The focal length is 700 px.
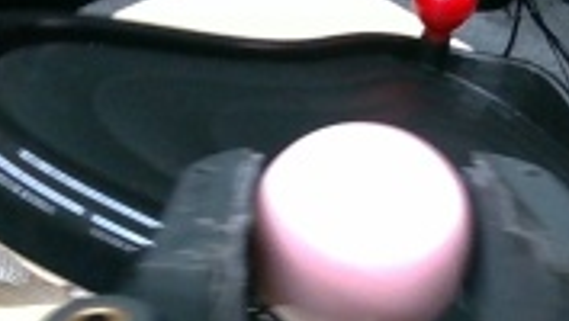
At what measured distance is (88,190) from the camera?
0.450ft

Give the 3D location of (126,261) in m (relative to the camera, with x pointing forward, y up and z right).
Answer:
(0.125, -0.018, -0.028)

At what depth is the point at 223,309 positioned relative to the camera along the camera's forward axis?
2.97 inches

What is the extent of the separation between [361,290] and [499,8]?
1769 mm

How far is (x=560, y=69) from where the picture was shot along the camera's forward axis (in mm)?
1565

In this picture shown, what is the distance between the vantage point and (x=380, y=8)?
58.7 cm

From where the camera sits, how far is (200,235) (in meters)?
0.08

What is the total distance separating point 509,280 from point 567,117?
0.946 feet

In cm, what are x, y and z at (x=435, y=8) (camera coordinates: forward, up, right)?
(33.5, 7.3, 7.3)

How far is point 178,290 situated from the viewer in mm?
74

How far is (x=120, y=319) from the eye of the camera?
69 mm

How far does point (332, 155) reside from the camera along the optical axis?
94 mm

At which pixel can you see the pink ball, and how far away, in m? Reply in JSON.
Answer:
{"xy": [361, 229], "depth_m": 0.087}

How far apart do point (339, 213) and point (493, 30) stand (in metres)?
1.68
